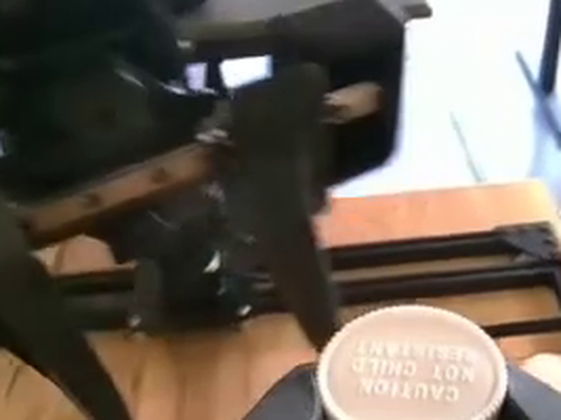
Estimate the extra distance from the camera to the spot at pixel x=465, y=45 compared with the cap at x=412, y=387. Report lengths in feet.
My estimate is 9.8 ft.
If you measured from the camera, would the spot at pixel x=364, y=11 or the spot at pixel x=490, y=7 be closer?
The spot at pixel x=364, y=11, it seems.
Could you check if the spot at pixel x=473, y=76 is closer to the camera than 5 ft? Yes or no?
No.
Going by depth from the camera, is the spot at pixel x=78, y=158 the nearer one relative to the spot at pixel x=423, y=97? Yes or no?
Yes.
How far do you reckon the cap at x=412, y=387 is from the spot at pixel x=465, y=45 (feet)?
Best guess: 10.4 ft.
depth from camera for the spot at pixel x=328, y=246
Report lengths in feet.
Depth: 2.5 ft.
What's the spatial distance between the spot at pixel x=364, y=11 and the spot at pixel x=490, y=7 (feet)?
Roughly 11.3 ft.
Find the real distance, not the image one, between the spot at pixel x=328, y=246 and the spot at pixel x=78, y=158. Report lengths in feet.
About 1.9 ft, straight-line.
